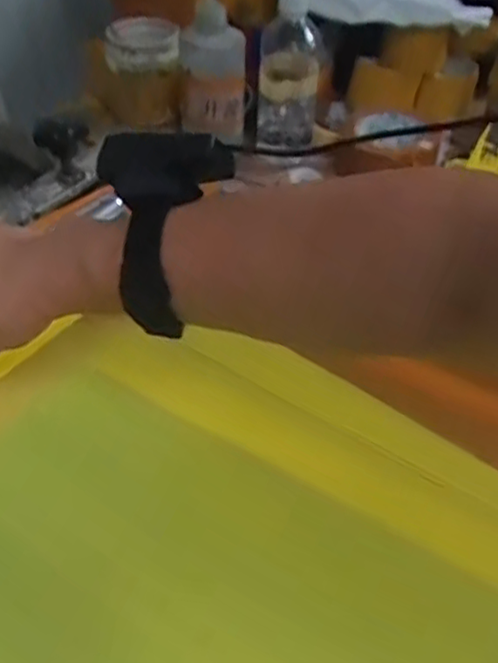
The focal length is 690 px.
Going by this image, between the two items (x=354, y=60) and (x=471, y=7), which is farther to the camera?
(x=354, y=60)

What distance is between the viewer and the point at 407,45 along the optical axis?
0.809 meters

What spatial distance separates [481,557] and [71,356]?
0.317m

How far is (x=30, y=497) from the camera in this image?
1.401ft

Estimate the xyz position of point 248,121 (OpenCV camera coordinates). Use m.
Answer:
(-0.001, -0.235, 0.770)

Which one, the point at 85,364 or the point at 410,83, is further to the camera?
the point at 410,83

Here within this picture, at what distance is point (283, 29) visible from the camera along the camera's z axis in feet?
2.344

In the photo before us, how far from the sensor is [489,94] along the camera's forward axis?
0.818 metres

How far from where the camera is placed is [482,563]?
16.53 inches

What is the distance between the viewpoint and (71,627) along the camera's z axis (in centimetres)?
38.5

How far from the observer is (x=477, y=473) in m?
0.461

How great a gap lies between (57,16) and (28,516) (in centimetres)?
89.8

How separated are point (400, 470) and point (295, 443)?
0.236 feet

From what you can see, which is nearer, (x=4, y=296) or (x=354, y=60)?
(x=4, y=296)

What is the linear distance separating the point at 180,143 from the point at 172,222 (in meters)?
0.043

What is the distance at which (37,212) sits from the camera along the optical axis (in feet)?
1.873

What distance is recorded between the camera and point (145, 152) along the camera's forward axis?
1.180 ft

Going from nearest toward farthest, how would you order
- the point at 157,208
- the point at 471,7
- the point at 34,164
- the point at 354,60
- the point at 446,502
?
the point at 157,208 < the point at 446,502 < the point at 34,164 < the point at 471,7 < the point at 354,60

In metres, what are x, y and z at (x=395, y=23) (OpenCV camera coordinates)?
(0.163, -0.344, 0.772)

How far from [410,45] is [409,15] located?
0.177 feet

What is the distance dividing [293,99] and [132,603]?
1.786 feet

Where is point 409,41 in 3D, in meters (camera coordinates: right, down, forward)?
(0.186, -0.336, 0.802)

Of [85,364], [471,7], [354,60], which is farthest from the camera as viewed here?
[354,60]
